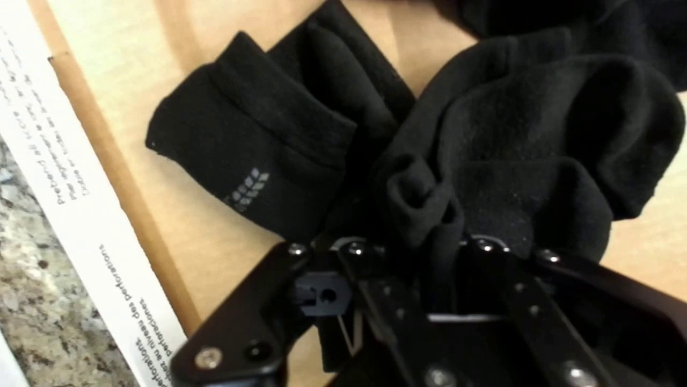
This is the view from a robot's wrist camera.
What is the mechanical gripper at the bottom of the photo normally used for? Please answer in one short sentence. It is used for grasping and holding objects.
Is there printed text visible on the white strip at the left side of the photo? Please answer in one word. Yes
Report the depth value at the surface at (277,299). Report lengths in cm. 10.2
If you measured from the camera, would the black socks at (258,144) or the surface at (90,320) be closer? black socks at (258,144)
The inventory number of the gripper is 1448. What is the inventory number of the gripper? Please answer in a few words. The number is 1448.
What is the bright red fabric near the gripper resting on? The fabric is black, not red; it rests on a tan surface.
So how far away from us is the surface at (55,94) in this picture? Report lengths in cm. 17.9
